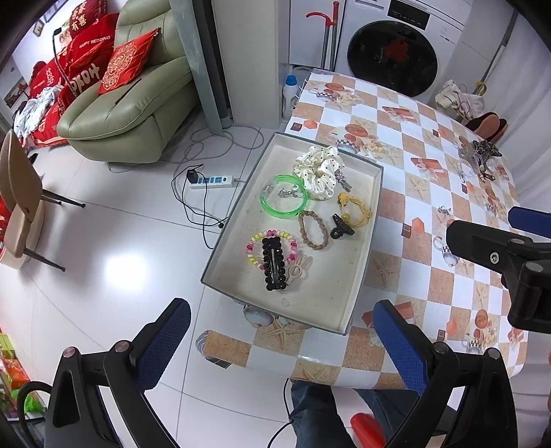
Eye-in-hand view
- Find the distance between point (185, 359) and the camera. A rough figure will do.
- 29 in.
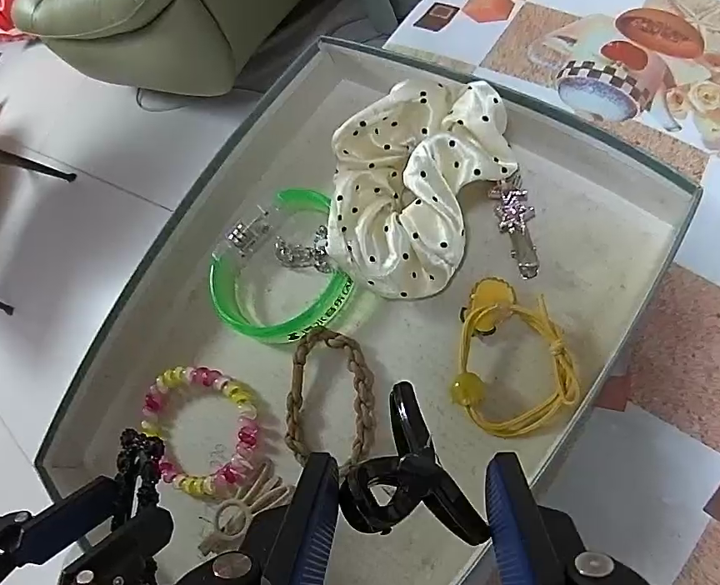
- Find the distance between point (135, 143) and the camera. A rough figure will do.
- 51 in.
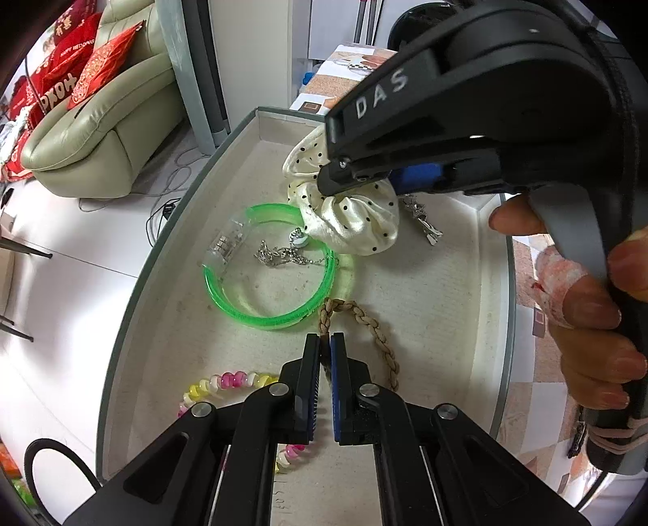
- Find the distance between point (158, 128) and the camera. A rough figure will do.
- 25 in.
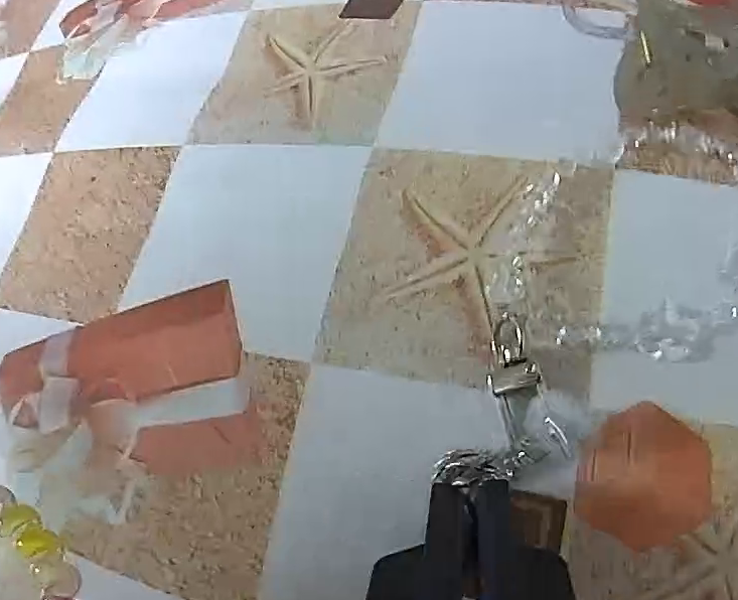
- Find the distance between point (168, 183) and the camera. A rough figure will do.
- 7 in.
